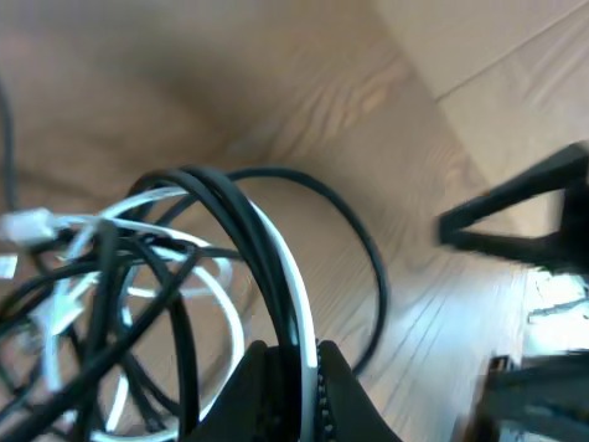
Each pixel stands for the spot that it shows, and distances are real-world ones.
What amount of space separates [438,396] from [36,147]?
458mm

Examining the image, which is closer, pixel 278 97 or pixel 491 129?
pixel 278 97

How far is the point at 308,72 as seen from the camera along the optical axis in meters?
0.525

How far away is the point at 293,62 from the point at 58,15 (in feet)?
0.890

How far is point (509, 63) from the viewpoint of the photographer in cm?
70.1

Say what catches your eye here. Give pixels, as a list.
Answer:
- small pale plug (19, 227)

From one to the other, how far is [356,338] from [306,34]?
410 millimetres

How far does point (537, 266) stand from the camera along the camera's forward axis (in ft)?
0.676

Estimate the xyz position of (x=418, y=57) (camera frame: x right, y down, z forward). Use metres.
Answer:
(0.238, -0.313, 0.772)

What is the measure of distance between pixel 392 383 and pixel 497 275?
1.218 ft

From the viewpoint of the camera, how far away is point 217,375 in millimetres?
295

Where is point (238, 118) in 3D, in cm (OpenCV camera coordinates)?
(-5.6, -10.4, 40.9)

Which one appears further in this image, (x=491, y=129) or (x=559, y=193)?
(x=491, y=129)

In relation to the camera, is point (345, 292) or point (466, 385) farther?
point (466, 385)

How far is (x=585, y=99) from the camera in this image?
668mm

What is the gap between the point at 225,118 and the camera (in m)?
0.395

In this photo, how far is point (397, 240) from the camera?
20.40 inches

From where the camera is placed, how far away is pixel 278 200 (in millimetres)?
402
